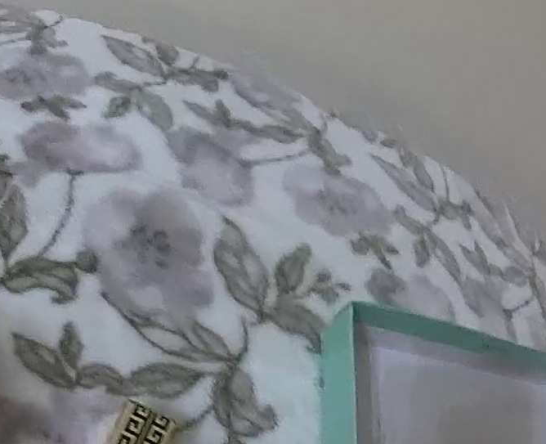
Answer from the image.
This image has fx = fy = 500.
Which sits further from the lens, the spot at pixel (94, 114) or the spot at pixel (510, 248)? the spot at pixel (510, 248)
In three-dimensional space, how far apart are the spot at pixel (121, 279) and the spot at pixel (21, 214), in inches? 2.3 in
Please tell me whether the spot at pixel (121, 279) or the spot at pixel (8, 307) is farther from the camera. the spot at pixel (121, 279)
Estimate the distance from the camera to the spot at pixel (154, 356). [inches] 8.0 in
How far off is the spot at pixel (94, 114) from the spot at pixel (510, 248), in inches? 12.9 in
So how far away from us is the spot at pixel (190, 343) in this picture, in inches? 8.4 in
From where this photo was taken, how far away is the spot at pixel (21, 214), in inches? 8.6 in
